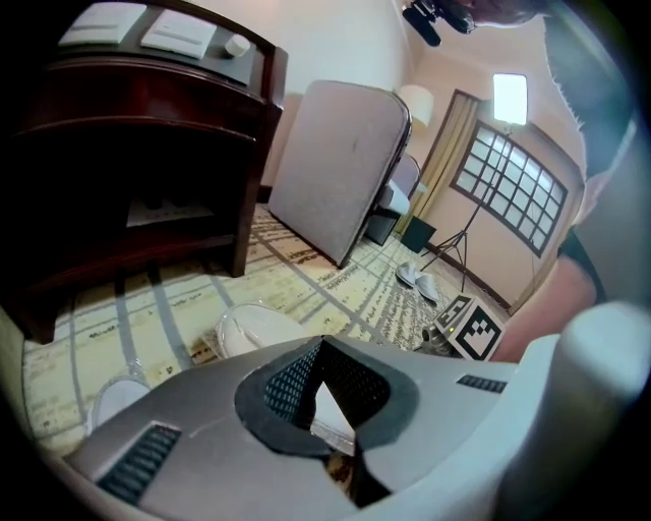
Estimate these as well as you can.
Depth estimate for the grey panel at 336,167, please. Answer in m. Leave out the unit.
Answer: 0.498
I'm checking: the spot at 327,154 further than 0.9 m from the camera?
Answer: No.
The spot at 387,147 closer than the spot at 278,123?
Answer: No.
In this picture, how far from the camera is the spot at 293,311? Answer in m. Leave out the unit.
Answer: 0.339
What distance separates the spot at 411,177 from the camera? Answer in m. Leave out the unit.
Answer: 0.859
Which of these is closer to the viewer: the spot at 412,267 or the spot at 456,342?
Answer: spot at 456,342
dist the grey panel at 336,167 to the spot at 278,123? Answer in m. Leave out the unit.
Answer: 0.320
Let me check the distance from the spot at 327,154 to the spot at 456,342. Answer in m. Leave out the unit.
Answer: 0.624
